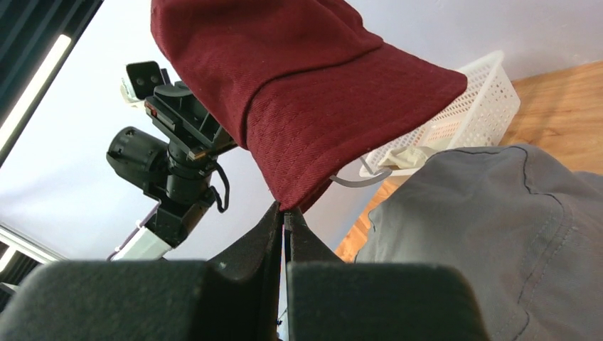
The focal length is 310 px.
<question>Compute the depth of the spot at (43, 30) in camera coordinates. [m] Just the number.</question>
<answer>2.225</answer>
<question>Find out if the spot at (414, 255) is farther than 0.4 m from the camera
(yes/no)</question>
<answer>No</answer>
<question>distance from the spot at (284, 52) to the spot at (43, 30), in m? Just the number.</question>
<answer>2.931</answer>
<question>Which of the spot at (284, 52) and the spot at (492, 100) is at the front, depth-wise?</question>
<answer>spot at (284, 52)</answer>
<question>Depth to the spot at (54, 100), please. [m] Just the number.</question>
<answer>0.842</answer>
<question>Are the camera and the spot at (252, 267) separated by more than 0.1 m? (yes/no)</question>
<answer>No</answer>
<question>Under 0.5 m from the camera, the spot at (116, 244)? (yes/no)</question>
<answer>No</answer>
